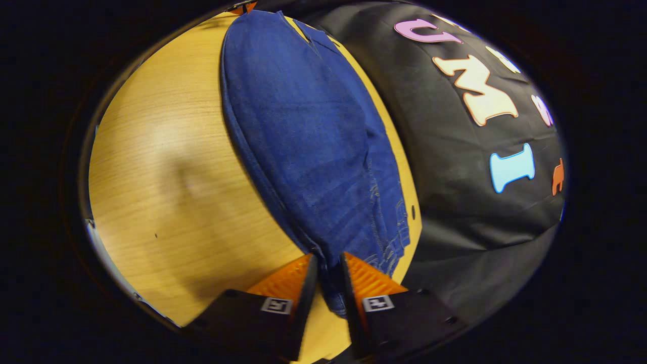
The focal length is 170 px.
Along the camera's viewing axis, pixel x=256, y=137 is 111 mm out.
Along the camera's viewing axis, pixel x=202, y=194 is 82 mm out.
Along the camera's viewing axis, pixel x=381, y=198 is 261 mm out.
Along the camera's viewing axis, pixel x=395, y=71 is 444 mm out.
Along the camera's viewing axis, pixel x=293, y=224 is 127 mm out.
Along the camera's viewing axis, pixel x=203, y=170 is 85 mm out.
